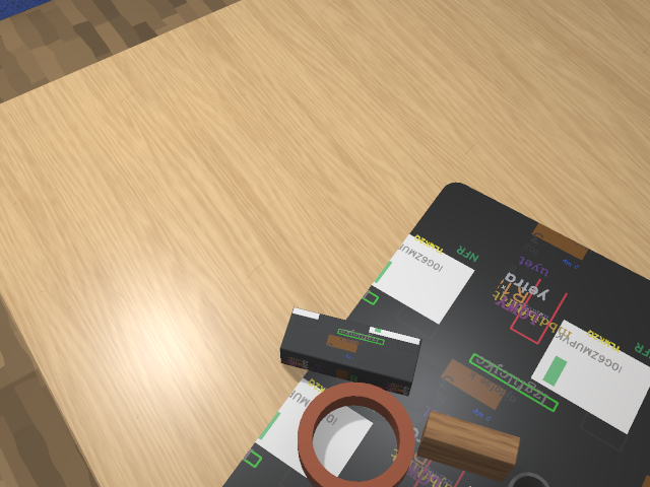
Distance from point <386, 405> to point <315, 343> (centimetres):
8.4cm
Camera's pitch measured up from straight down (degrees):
32°
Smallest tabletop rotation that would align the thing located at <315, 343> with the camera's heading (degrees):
76°
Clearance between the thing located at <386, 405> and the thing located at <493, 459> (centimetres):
0.4cm
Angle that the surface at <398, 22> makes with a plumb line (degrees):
90°
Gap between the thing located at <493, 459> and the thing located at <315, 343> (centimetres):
3.4cm
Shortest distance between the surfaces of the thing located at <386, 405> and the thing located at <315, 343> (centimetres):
0.7cm
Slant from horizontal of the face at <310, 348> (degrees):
0°
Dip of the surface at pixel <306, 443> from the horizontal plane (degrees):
0°
